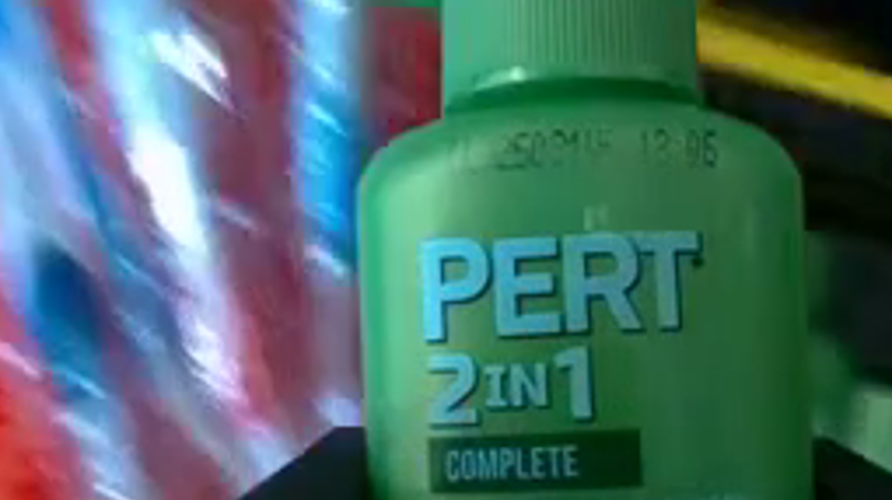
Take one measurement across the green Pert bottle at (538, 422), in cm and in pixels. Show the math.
Physical size ≈ 3.5 cm
Opposite edges: (368, 427), (805, 415)
Size in pixels = √((805 - 368)² + (427 - 415)²) = 437 px
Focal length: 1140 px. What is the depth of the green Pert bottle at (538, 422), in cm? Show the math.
Depth = focal length · physical size / size in pixels = 1140 · 3.5 / 437 = 9.1 cm
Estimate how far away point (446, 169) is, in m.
0.09
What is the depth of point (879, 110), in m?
0.19
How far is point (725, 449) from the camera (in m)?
0.09
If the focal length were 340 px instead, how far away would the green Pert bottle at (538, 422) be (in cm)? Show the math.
Depth = focal length · physical size / size in pixels = 340 · 3.5 / 437 = 2.7 cm
